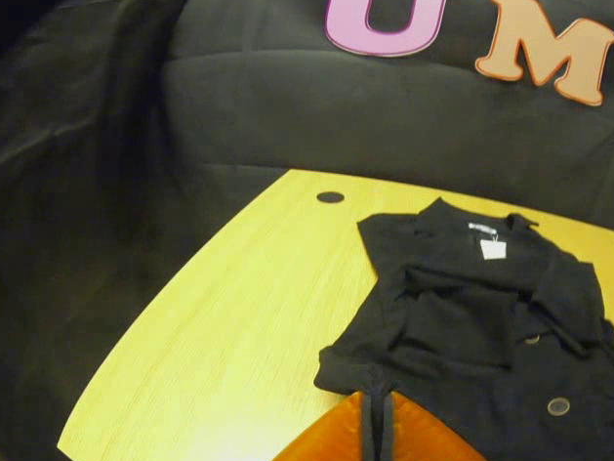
Need depth of the surface at (504, 114) from the camera.
54.7 cm or so.

How far apart, point to point, are the surface at (429, 402) and the surface at (217, 181)?
77.3 cm

How much more distant than the surface at (224, 373) is the surface at (123, 208)?
Roughly 41.1 cm farther from the camera.

Calculate the distance from the surface at (212, 446) to the surface at (224, 373).
About 8.0 cm.

